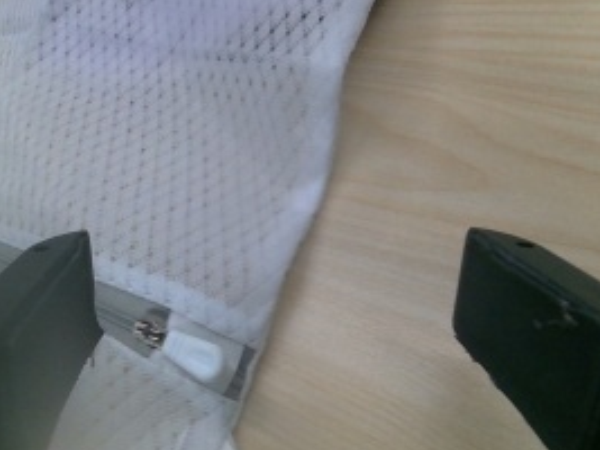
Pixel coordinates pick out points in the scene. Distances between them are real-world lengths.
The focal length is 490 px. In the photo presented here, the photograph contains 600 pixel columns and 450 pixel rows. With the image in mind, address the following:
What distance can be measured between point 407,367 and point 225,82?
0.427ft

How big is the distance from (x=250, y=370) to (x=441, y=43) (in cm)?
14.2

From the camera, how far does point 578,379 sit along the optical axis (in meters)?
0.08

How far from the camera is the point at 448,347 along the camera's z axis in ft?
0.48

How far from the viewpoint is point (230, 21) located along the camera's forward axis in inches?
7.91

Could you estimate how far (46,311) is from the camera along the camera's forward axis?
69mm

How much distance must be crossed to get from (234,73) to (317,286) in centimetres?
9.5

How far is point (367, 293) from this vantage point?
16.1cm

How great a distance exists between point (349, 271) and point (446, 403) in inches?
1.91

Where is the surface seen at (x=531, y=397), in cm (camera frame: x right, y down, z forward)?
(3.9, 3.0, 8.9)

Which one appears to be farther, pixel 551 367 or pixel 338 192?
pixel 338 192

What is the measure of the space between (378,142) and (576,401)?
0.12m

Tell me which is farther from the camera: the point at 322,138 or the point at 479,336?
the point at 322,138

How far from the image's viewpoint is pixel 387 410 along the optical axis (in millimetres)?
144

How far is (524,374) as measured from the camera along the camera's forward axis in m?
0.09

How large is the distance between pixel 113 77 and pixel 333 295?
0.15m

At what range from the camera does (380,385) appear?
14.7 centimetres

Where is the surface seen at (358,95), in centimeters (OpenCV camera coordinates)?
(2.2, -5.1, 19.7)

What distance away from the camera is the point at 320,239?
0.568 ft

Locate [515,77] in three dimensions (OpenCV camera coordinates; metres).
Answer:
(0.074, -0.051, 0.182)

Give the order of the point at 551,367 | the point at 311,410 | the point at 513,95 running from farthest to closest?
the point at 513,95 → the point at 311,410 → the point at 551,367

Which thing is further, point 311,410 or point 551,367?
point 311,410

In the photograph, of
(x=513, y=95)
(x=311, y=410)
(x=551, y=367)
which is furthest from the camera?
(x=513, y=95)
